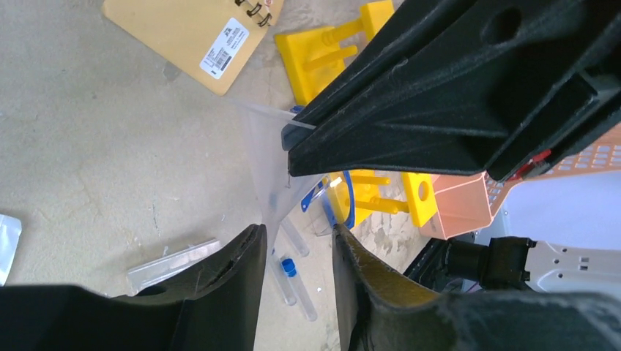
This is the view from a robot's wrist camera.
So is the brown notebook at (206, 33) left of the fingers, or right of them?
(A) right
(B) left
B
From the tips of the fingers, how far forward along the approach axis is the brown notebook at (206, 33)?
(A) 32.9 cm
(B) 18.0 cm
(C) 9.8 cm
B
